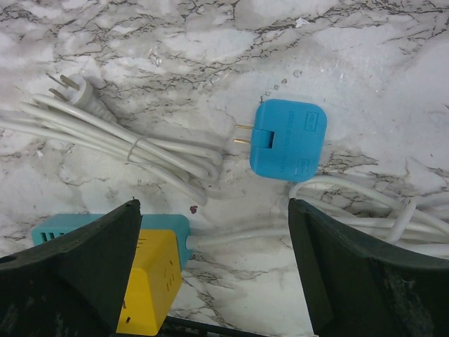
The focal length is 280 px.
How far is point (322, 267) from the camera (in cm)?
9.9
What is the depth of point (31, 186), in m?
0.30
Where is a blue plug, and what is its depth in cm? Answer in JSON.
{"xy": [287, 140], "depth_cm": 22.2}
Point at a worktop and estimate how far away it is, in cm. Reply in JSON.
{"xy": [393, 84], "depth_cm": 21.3}
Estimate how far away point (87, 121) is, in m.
0.23
